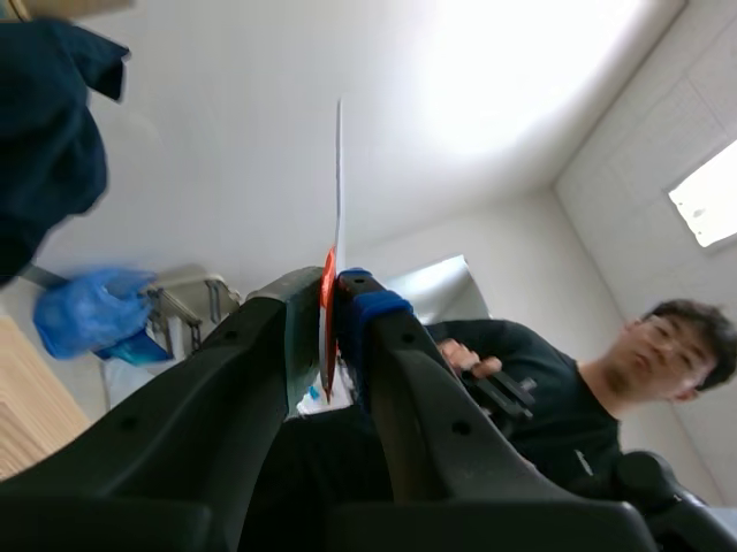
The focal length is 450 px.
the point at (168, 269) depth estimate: 1.95m.
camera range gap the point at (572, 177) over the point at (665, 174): 0.59m.
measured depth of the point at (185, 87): 1.14m.
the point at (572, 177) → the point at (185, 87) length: 1.96m.
